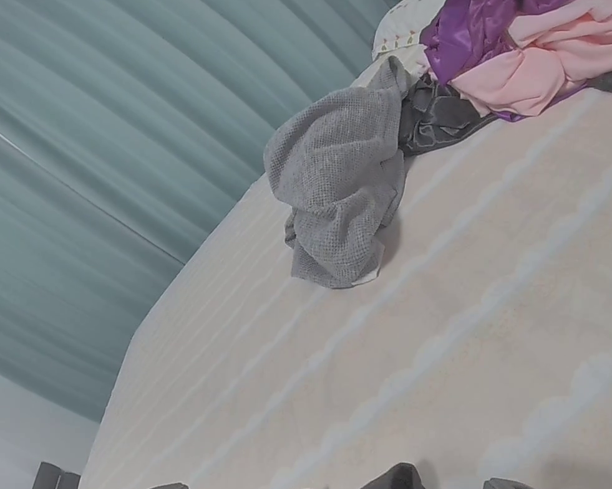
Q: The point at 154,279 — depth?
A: About 161.7 centimeters.
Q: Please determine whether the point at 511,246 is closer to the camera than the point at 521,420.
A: Nope.
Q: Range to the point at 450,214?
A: About 25.3 centimeters.
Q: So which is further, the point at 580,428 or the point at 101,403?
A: The point at 101,403.
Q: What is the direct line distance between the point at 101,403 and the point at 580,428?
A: About 267.7 centimeters.
